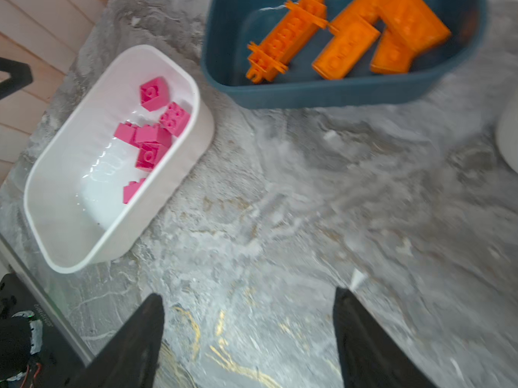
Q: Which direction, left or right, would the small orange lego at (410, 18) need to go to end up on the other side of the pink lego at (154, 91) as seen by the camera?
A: Left.
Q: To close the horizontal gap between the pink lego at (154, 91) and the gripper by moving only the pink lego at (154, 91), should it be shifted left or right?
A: Right.
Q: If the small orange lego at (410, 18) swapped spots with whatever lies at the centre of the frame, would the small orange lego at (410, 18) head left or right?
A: Left.
